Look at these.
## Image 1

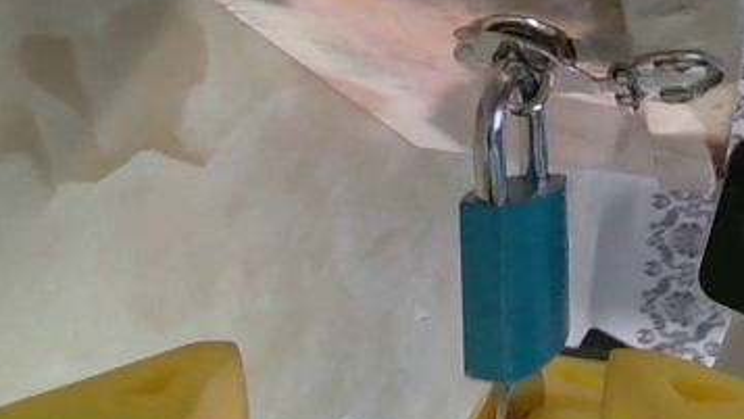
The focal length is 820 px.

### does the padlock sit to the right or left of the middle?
right

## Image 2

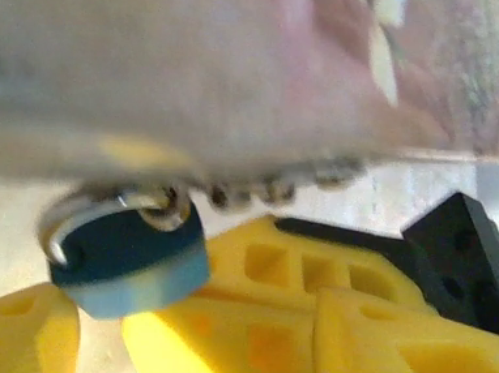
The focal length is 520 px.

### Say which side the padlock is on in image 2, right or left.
left

